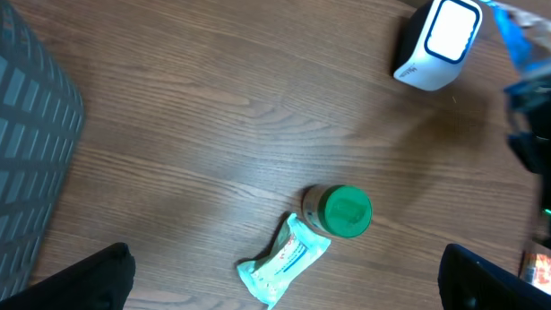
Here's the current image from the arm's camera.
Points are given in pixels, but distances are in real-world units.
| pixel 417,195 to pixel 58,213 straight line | 52.7 centimeters |
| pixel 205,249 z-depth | 39.9 centimeters |
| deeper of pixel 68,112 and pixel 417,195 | pixel 417,195 |
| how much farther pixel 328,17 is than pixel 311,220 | 6.4 centimeters |
